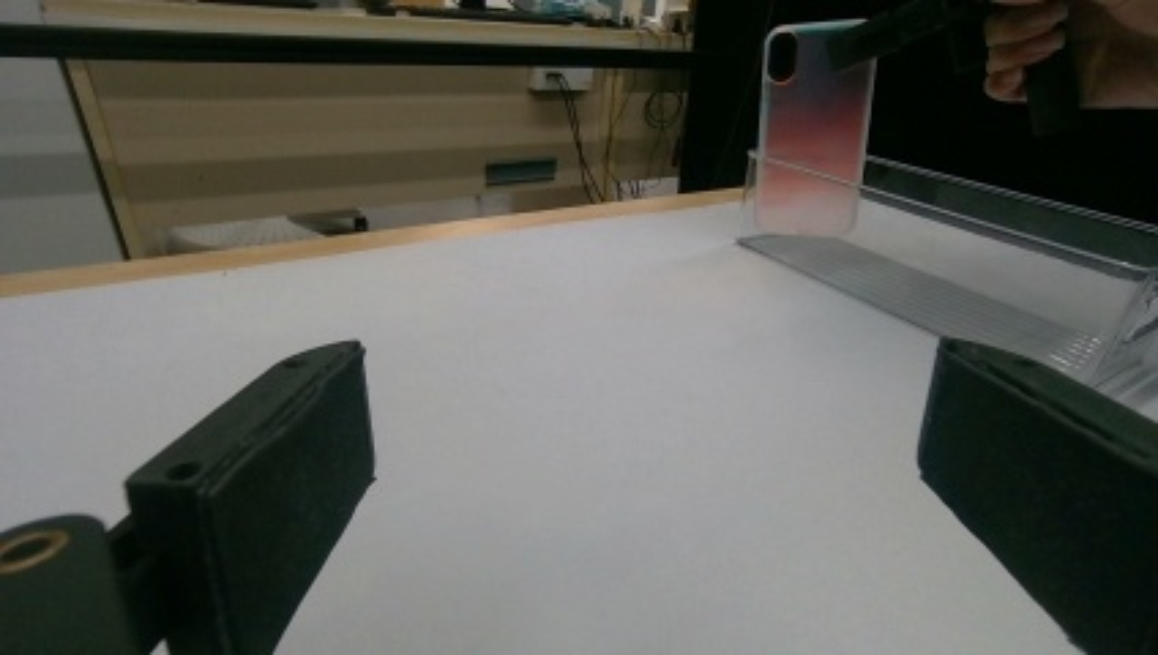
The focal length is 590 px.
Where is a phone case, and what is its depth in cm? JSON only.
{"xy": [815, 96], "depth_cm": 40.9}
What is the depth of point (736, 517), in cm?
21.6
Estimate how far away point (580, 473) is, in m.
0.232
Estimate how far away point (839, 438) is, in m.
0.262
